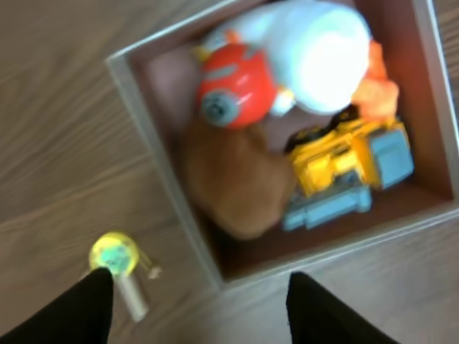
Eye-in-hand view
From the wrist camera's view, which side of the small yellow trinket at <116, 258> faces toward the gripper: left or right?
right
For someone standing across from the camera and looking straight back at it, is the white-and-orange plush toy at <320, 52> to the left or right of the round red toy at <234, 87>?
left
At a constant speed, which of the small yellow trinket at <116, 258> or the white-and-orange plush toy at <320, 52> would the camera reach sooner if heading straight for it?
the white-and-orange plush toy
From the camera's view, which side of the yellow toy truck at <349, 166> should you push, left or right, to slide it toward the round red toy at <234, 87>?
right
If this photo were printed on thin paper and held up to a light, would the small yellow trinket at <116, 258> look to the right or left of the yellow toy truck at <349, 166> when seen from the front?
left
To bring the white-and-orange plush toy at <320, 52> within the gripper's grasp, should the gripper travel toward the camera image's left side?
no
